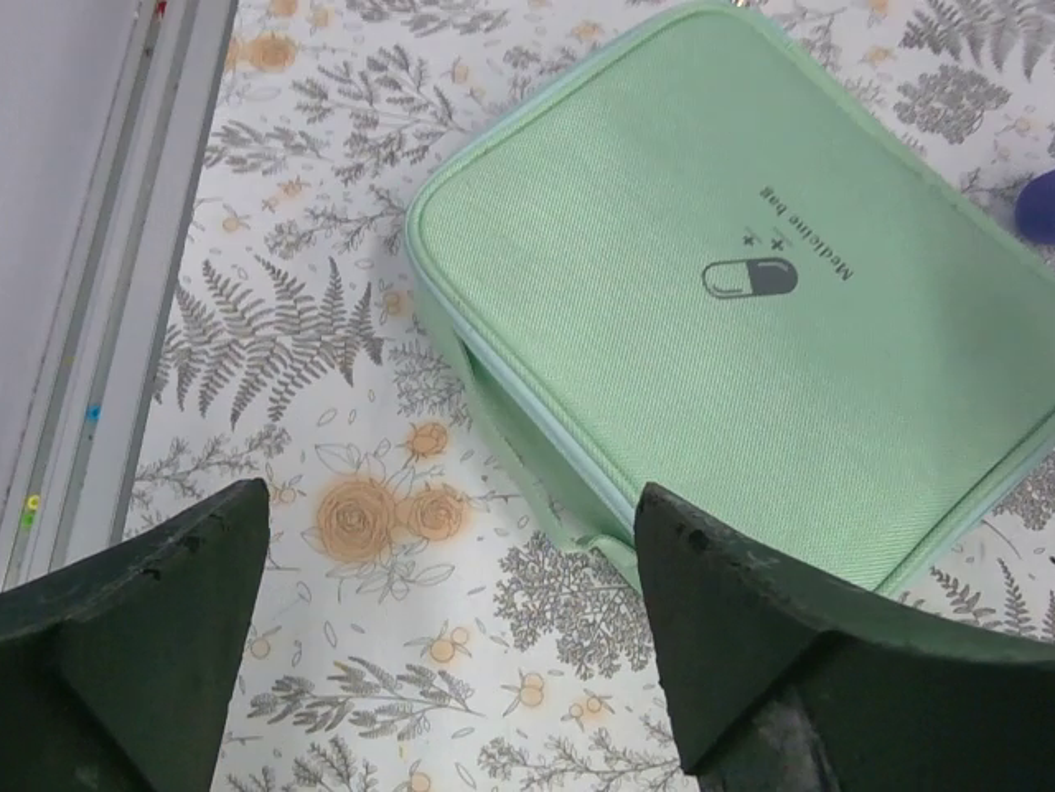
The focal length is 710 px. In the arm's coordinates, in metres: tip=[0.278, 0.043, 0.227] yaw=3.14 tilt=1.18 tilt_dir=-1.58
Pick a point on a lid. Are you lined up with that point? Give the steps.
Lid: pixel (800, 347)
Going straight down, the gripper lands at: (449, 573)
Offset right in the image ~ 0.141 m
Offset up in the image ~ 0.080 m
Image right, in the arm's axes = (cos(yaw), sin(yaw)) = (cos(3.14), sin(3.14)) = (-1.000, 0.002)
Image up, in the arm's axes = (-sin(yaw), cos(yaw)) = (-0.002, -1.000)
Move = offset right * image right + offset up * image up = 0.141 * (-1.000, 0.002) + 0.080 * (-0.002, -1.000) = (-0.141, -0.080) m
Goal = tip + move = (0.278, 0.043) + (-0.141, -0.080) = (0.137, -0.037) m
Distance to move = sqrt((-0.141)**2 + (-0.080)**2) = 0.162 m
Lined up (within 0.02 m)? 0.162 >= 0.02, so no
